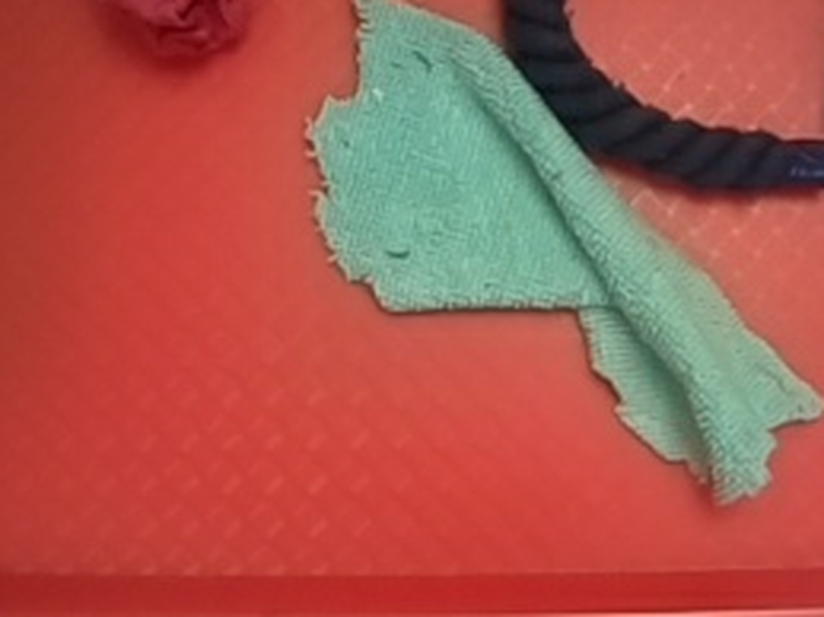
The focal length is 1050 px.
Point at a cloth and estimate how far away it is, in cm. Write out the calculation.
Location: (459, 201)
Opposite edges: (358, 92), (734, 498)
Size in the image = sqrt((734 - 358)^2 + (498 - 92)^2) = 553 px
Actual size: about 15.0 cm
Distance from the camera = focal length * actual size / size in the image = 1050 * 15.0 / 553 = 28.5 cm
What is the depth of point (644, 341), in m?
0.282
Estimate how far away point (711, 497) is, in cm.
28.7
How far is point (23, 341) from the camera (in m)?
0.286
